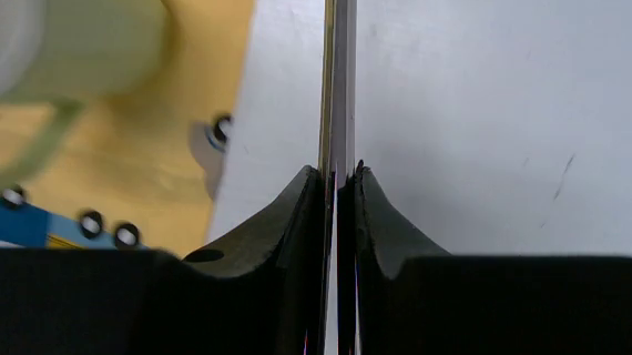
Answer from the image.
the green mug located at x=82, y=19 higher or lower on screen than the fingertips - Higher
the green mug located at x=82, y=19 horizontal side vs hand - Left
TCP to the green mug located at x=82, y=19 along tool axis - 54 mm
